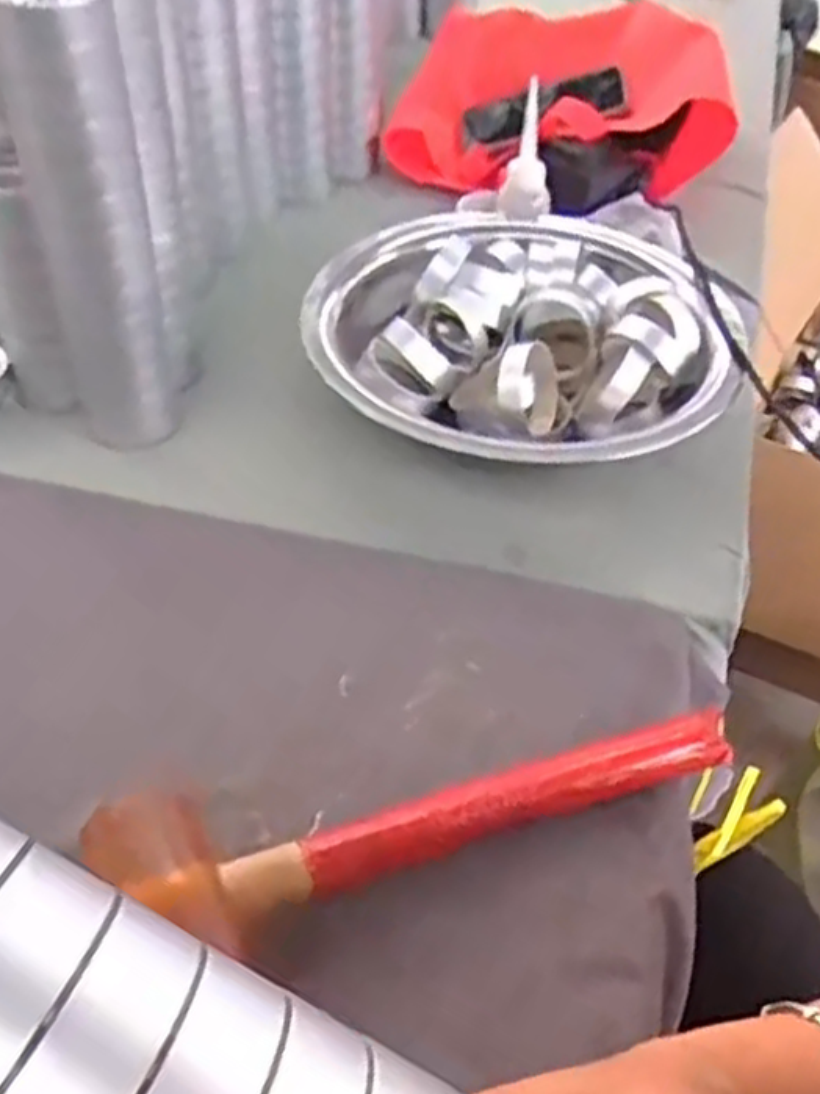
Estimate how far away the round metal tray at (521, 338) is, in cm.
75.0
